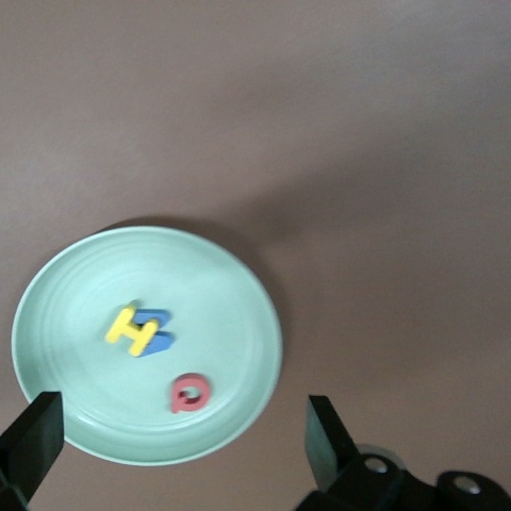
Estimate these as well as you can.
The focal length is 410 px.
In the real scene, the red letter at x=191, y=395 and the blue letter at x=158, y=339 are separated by 5.9 centimeters, point to point.
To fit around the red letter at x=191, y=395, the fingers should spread 3.2 centimeters.
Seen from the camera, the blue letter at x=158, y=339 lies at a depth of 32.4 centimeters.
